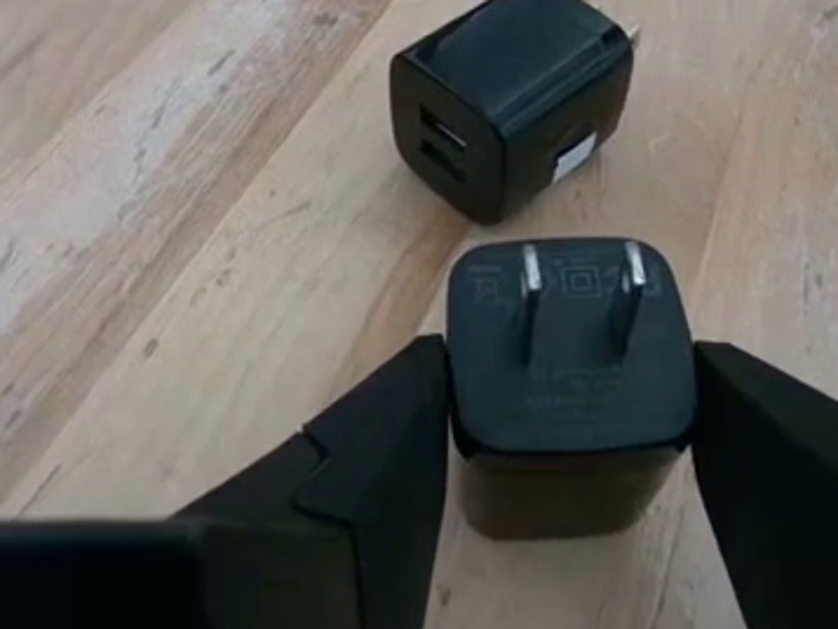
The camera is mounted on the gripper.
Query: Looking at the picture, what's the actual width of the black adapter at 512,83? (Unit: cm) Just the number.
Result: 4.9
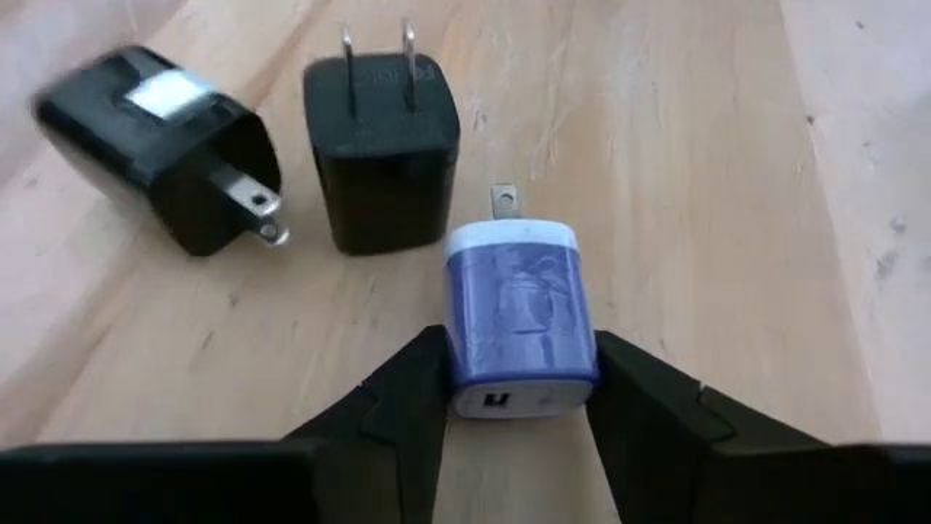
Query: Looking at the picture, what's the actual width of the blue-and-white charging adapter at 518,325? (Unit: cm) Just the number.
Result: 2.7
